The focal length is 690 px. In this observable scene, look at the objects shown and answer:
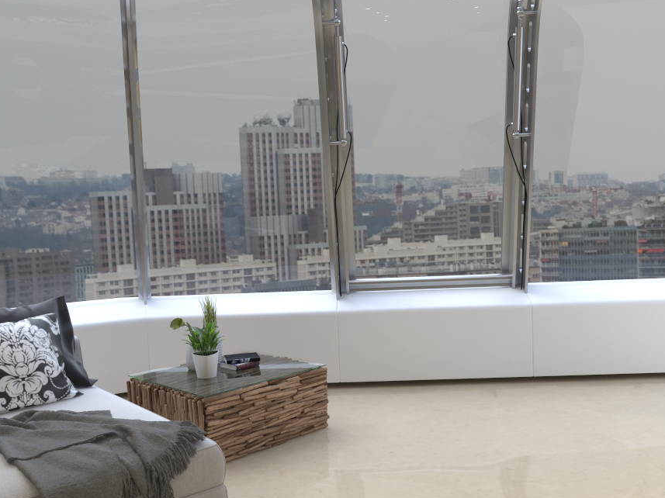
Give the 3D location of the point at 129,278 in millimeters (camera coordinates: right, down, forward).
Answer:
(-1754, 252, 5994)

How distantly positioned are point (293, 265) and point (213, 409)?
2.20m

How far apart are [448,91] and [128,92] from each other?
2.52 meters

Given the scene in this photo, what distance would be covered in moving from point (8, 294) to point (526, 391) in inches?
163

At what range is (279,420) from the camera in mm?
4252

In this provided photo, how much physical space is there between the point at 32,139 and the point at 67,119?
298 millimetres

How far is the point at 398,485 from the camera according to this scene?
3.55 m

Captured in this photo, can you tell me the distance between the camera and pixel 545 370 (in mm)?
5399

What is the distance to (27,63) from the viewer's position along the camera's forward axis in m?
5.11

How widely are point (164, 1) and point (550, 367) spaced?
13.3 ft

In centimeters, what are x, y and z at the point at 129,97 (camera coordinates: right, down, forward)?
(-160, -120, 549)

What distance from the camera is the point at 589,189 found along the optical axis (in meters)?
5.58

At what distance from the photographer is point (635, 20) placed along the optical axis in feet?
16.8

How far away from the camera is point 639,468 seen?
11.8ft

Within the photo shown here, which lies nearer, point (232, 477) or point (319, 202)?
point (232, 477)

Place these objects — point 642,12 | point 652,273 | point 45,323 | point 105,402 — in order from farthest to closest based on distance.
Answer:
point 652,273
point 642,12
point 45,323
point 105,402

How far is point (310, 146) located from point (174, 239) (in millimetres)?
1429

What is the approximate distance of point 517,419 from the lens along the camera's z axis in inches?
178

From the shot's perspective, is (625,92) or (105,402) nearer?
(105,402)

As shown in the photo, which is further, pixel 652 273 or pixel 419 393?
pixel 652 273

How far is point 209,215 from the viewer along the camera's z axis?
5825 mm

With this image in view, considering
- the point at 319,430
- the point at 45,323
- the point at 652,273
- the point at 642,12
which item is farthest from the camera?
the point at 652,273

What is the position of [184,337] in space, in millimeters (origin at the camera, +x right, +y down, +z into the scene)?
(-1193, 710, 5576)
